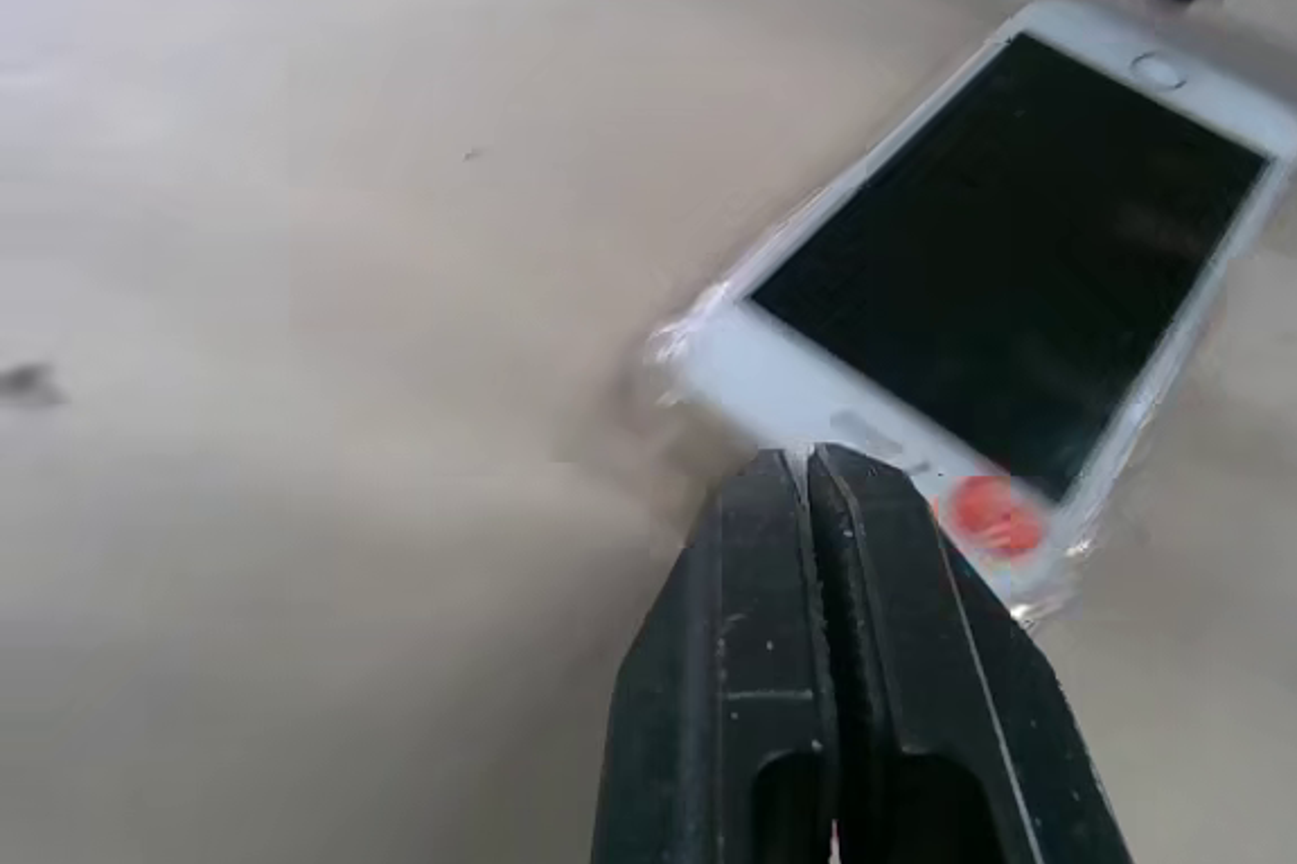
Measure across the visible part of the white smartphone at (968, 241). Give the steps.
True span ≈ 5.8 cm
Opposite edges: (851, 167), (1176, 372)
Span in pixels = √((1176 - 851)² + (372 - 167)²) = 384 px
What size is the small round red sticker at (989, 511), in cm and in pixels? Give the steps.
True span ≈ 1.1 cm
Opposite edges: (966, 482), (1022, 553)
Span in pixels = √((1022 - 966)² + (553 - 482)²) = 90 px
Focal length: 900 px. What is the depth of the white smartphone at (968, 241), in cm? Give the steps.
Distance = focal length · true span / span in pixels = 900 · 5.8 / 384 = 13.6 cm
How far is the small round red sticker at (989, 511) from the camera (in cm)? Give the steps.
Distance = focal length · true span / span in pixels = 900 · 1.1 / 90 = 11.0 cm
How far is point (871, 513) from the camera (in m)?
0.07
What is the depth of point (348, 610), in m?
0.09
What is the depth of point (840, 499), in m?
0.08
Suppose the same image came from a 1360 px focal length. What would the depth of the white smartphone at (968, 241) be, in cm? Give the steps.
Distance = focal length · true span / span in pixels = 1360 · 5.8 / 384 = 20.5 cm
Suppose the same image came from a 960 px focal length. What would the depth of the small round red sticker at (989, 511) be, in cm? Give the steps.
Distance = focal length · true span / span in pixels = 960 · 1.1 / 90 = 11.7 cm
